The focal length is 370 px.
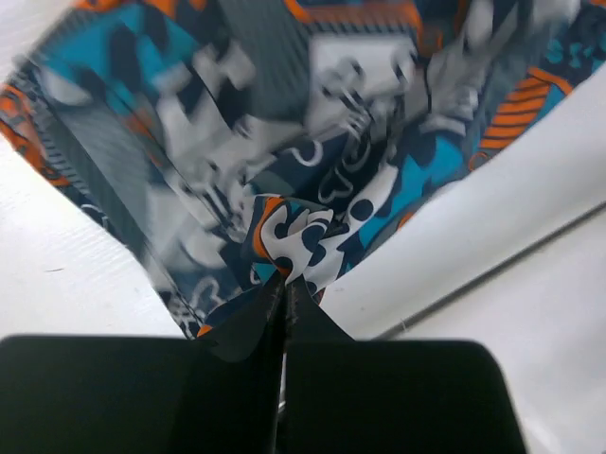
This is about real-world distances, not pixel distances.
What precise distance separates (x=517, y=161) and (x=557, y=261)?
0.15 m

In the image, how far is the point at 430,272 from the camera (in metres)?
0.43

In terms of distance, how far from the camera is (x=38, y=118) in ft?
0.89

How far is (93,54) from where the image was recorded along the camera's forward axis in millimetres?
262

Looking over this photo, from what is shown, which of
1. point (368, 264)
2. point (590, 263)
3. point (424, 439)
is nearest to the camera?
point (424, 439)

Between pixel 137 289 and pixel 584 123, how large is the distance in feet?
1.68

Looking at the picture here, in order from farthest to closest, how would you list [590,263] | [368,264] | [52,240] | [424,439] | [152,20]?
[590,263] → [368,264] → [52,240] → [152,20] → [424,439]

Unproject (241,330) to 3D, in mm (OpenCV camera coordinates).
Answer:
(-13, 23, 83)

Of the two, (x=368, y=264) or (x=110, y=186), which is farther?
(x=368, y=264)

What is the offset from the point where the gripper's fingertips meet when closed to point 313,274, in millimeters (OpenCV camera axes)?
(11, 3, 3)

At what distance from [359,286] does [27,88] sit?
1.111 ft

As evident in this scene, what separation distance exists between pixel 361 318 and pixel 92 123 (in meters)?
0.32

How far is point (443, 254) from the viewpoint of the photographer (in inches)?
16.72

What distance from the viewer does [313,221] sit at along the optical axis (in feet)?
0.50

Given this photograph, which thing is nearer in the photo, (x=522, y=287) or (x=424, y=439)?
(x=424, y=439)

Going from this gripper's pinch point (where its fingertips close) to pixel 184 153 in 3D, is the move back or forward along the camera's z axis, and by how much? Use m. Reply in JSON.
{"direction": "forward", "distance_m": 0.140}

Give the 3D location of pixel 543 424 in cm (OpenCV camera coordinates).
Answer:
(37.2, 30.4, 55.9)

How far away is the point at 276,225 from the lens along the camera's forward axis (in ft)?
0.47

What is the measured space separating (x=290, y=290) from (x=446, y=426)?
3.45 inches

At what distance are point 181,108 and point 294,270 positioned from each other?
0.641ft

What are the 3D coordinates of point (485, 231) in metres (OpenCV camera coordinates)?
(0.215, 0.006, 0.430)

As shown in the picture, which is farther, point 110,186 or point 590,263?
point 590,263

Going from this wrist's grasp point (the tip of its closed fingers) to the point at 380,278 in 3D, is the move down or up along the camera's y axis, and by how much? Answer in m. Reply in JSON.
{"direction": "down", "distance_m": 0.041}

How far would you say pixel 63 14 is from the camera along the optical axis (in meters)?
0.26

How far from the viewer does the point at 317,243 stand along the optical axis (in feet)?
0.50

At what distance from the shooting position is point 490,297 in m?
0.45

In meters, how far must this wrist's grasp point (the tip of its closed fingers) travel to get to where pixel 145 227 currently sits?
0.19
